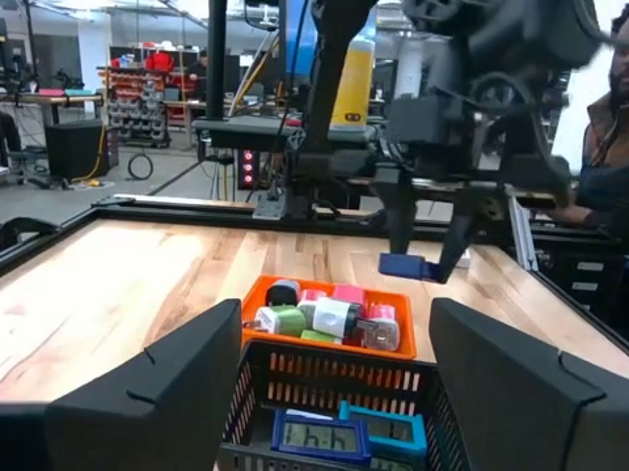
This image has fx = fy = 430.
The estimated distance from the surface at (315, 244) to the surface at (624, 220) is 0.562 m.
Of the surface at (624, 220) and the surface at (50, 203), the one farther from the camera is the surface at (50, 203).
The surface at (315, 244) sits 0.701 m from the camera.
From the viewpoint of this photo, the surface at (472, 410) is 0.086 m away.
